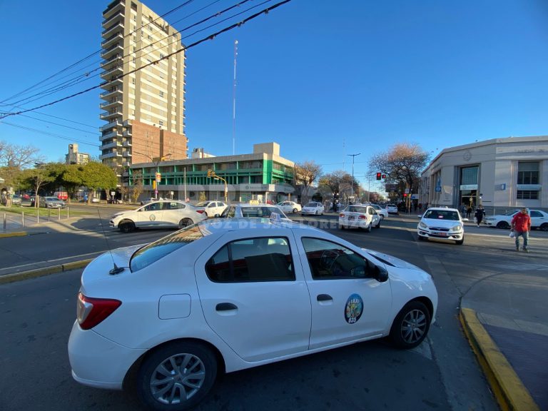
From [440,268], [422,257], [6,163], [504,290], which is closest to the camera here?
[504,290]

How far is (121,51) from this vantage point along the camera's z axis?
204 feet

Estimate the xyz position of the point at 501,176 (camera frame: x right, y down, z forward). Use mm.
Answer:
(27467, -3482, 30297)

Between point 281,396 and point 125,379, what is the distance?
1.36m

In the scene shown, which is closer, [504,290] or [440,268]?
[504,290]

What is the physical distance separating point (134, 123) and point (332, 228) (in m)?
64.6

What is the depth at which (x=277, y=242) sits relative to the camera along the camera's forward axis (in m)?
2.65

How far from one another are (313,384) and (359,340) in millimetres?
694

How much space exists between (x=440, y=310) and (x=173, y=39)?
293 feet

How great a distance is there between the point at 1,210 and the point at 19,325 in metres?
27.8

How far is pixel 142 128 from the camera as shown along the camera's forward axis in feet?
213

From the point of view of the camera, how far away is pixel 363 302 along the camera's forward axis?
277cm

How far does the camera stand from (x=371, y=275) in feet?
9.40

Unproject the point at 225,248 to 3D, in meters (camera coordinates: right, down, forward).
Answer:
(-0.47, 0.42, 2.43)

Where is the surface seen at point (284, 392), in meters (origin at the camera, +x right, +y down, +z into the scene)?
(0.10, 1.77, 2.38)

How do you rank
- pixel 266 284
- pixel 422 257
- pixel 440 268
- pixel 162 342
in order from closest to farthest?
pixel 162 342, pixel 266 284, pixel 440 268, pixel 422 257

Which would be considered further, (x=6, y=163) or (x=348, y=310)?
(x=6, y=163)

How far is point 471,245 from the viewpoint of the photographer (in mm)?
11516

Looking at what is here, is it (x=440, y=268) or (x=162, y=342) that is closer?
(x=162, y=342)

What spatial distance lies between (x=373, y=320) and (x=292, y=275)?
1.17 m

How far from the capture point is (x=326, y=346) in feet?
8.63

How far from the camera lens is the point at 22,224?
14.1 metres

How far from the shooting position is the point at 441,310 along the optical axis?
438cm
